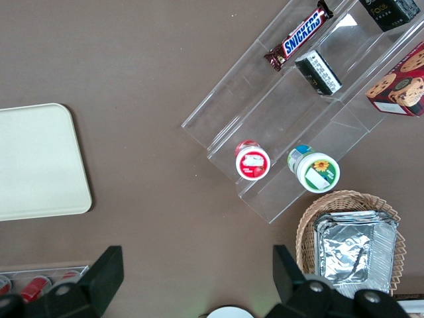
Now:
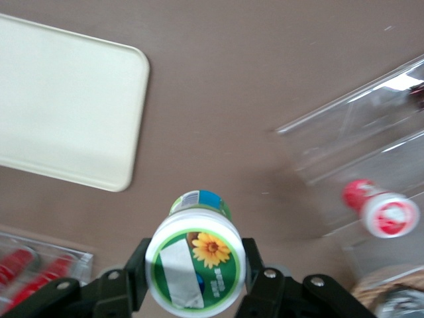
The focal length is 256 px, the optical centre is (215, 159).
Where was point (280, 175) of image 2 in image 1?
[201, 158]
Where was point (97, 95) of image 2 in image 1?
[43, 146]
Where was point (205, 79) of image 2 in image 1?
[114, 106]
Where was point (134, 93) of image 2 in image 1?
[68, 135]
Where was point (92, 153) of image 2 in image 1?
[58, 190]
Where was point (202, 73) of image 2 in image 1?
[110, 103]
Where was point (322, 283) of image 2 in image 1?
on the gripper
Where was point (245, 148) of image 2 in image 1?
[165, 146]
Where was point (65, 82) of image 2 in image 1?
[18, 145]
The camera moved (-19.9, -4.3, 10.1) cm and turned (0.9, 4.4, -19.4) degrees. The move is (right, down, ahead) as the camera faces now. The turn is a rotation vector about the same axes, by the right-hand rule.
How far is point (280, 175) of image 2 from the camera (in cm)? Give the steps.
Match in image 1: (201, 158)
Lens distortion: small
Without the rotation = (201, 158) rotated by (-0.9, -4.4, 19.4) degrees = (182, 154)
Parallax in x = 182 - 280 = -98 px
Pixels from centre = 182 - 215 = -33 px
Depth = (focal length * move right - pixels from centre * move ahead) / parallax = (256 * (-19.9) - (-33) * 10.1) / (-98) = (-5094.4 - (-333.3)) / (-98) = -4761.1 / (-98) = 48.6 cm
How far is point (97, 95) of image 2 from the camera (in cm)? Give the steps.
Match in image 1: (43, 146)
Lens distortion: small
Without the rotation = (43, 146) rotated by (-0.9, -4.4, 19.4) degrees = (28, 87)
Parallax in x = 28 - 97 = -69 px
Pixels from centre = 28 - 215 = -187 px
Depth = (focal length * move right - pixels from centre * move ahead) / parallax = (256 * (-19.9) - (-187) * 10.1) / (-69) = (-5094.4 - (-1888.7)) / (-69) = -3205.7 / (-69) = 46.5 cm
